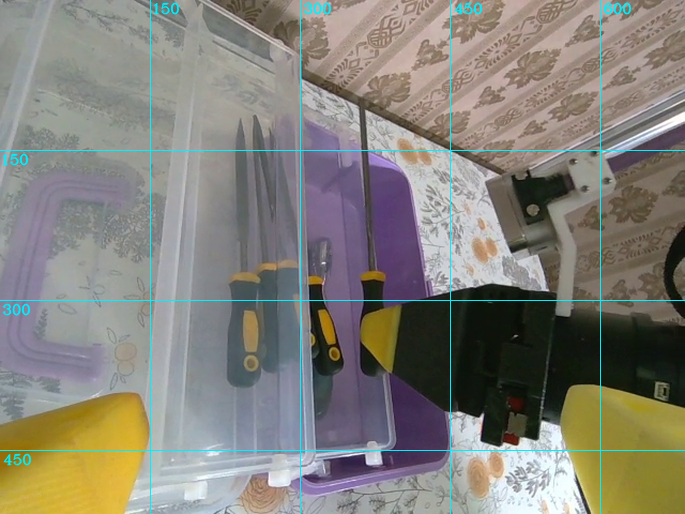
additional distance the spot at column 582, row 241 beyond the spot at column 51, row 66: 476 mm
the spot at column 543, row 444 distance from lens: 547 mm
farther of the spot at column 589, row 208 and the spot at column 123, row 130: The spot at column 589, row 208
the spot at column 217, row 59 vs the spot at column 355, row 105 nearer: The spot at column 217, row 59
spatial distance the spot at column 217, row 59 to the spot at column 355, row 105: 349 mm
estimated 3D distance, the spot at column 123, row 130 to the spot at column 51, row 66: 58 mm
